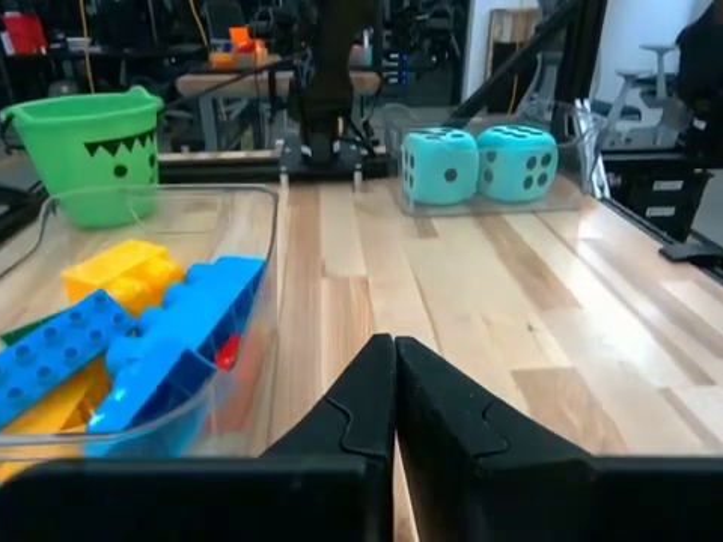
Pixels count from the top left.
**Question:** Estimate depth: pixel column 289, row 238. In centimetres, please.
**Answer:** It's roughly 54.7 cm from the lens.

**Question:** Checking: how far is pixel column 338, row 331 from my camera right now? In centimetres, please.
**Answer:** I'd say 38.8 cm.

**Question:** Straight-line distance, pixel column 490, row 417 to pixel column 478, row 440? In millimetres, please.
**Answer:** Just about 7 mm.

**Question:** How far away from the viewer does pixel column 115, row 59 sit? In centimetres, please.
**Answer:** Approximately 429.0 cm.

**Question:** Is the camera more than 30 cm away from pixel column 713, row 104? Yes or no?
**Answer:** Yes

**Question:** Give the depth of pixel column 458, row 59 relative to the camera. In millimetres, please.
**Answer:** Somewhere near 2542 mm.

